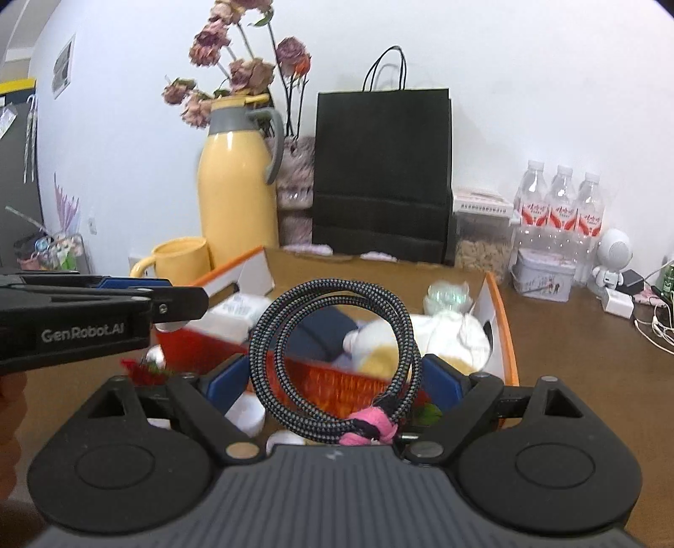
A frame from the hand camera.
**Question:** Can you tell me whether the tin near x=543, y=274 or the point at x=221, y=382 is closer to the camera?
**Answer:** the point at x=221, y=382

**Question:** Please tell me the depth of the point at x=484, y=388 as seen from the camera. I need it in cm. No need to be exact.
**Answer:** 8 cm

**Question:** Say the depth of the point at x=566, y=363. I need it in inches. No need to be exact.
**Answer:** 12 in

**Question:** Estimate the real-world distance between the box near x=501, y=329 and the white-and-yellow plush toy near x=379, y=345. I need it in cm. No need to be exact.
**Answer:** 11 cm

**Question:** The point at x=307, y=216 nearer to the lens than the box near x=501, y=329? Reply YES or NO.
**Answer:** NO

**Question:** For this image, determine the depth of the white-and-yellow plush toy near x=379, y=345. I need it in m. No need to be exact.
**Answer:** 0.26 m

